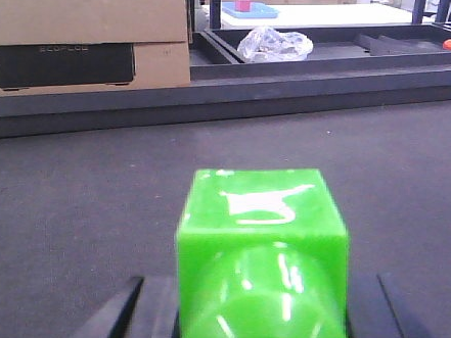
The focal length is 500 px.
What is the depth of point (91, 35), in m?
0.894
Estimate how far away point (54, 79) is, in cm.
90.1
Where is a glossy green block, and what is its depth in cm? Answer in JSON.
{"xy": [264, 242], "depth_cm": 9.6}
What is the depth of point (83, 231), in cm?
65.5
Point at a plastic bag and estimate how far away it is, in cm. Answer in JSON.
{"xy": [266, 44], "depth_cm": 174.3}
